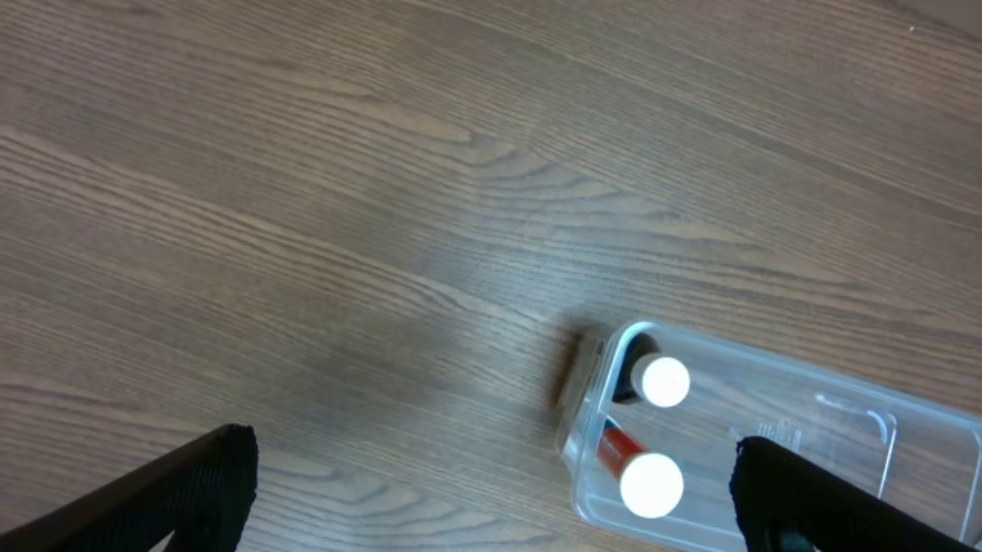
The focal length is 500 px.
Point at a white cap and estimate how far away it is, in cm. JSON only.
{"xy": [652, 483], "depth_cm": 26.5}
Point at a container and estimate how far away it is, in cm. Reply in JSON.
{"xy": [884, 437], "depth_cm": 43.5}
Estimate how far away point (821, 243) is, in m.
0.434
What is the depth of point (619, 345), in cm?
31.1
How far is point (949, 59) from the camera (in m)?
0.454
